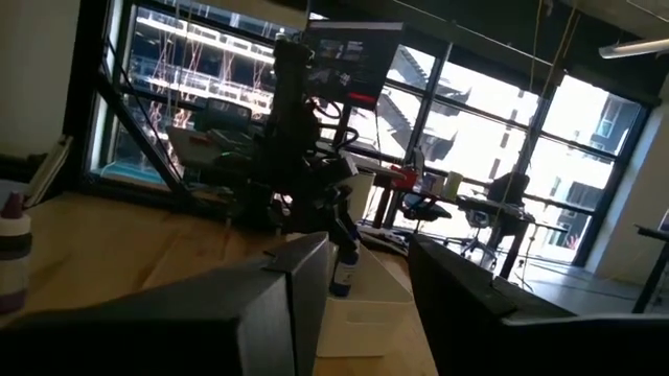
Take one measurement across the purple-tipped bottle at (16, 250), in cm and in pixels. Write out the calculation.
Physical size ≈ 12.0 cm
Endpoints: (16, 192), (16, 309)
Apparent size = 309 - 192 = 117 px
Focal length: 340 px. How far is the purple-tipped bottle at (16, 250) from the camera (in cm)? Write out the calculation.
Distance from the camera = focal length * physical size / apparent size = 340 * 12.0 / 117 = 34.9 cm
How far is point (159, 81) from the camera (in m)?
3.24
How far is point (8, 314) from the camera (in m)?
0.33
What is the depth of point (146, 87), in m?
3.23
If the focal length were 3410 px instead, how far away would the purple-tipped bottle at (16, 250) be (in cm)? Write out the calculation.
Distance from the camera = focal length * physical size / apparent size = 3410 * 12.0 / 117 = 349.7 cm
